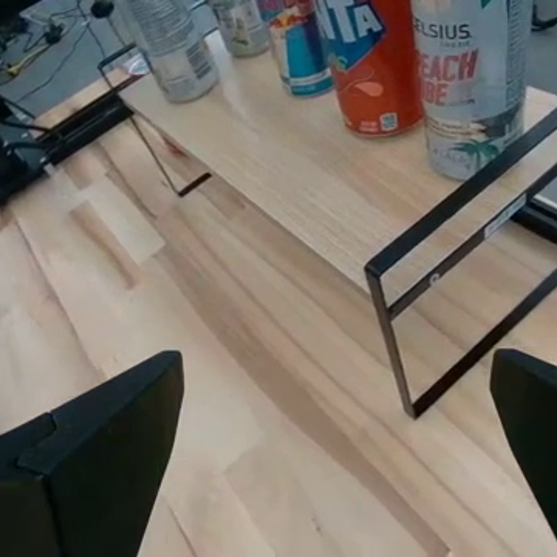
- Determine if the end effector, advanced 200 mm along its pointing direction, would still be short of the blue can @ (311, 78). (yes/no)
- yes
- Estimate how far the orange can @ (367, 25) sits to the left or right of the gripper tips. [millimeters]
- 30 mm to the right
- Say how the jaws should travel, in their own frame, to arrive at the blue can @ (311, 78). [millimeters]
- 1 mm to the right, 67 mm up, 333 mm forward
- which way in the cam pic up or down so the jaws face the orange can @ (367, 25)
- up
